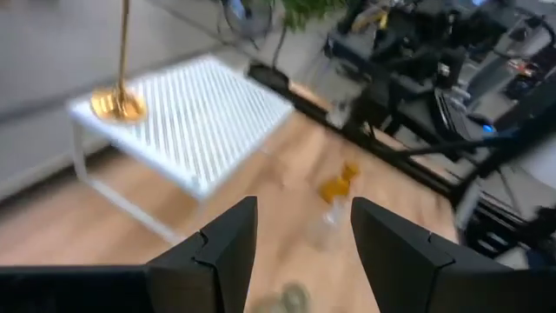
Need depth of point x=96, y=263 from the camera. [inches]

13.0 inches

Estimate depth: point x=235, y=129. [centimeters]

37.7 centimeters

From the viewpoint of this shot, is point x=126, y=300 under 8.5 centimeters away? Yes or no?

yes

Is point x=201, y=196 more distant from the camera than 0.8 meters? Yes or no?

no

